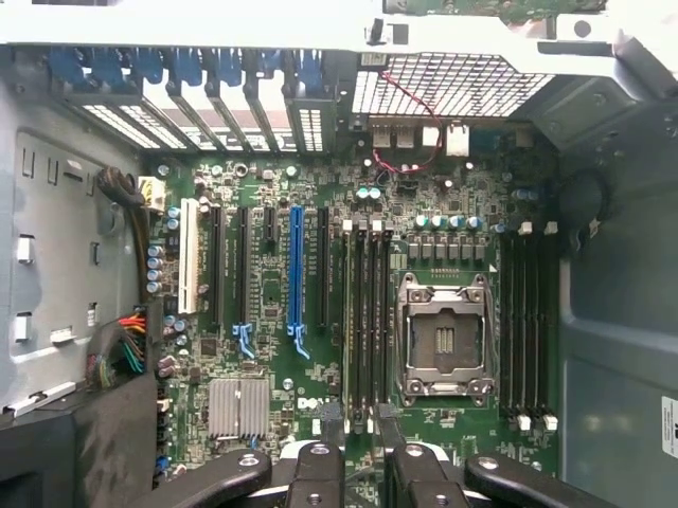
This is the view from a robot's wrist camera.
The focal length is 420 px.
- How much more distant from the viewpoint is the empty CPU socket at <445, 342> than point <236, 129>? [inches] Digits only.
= 2.0
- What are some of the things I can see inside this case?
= Motherboard, expansion slots, memory slots, heatsink, wires, metal brackets
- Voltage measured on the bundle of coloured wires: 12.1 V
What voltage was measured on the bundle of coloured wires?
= The bundle of coloured wires measured 12.1 V.
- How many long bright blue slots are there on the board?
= There is one long bright blue slot.
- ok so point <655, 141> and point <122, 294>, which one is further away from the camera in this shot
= point <122, 294>
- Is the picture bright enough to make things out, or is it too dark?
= Bright enough, with blown-out highlights
